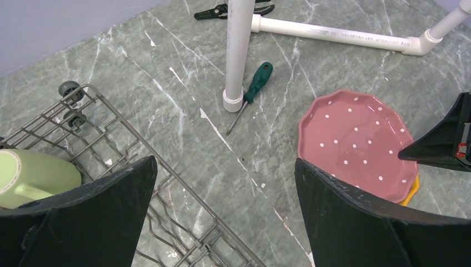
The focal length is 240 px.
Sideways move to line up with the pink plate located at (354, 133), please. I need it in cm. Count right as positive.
20.0

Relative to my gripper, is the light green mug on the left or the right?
left

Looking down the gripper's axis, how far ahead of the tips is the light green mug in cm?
6.5

